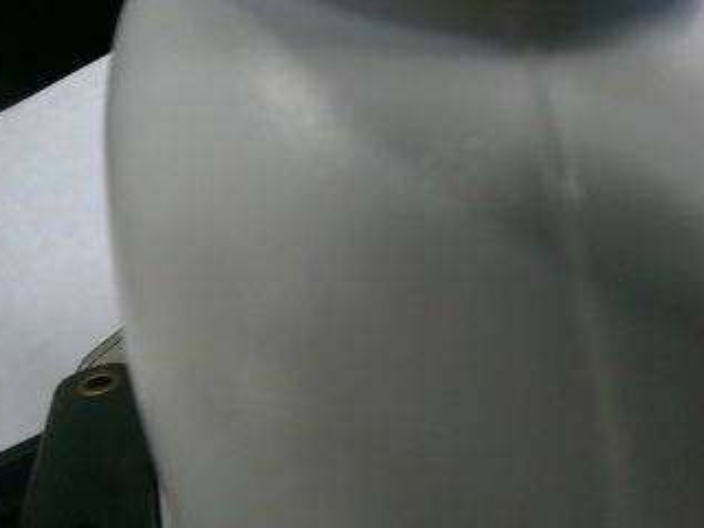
The 3D distance between point (86,251) and point (58,370) comes to 72 millimetres.
Measured from the camera, the closer of point (51,163) and point (29,408) is point (29,408).
As the crow flies, point (5,256) to point (75,265) is 43 millimetres.
In camera coordinates, point (5,256) has a depth of 260 millimetres.
Judging by eye, point (16,298) is 246 millimetres from the camera.
The camera's distance to point (58,370) comes out to 225 millimetres.
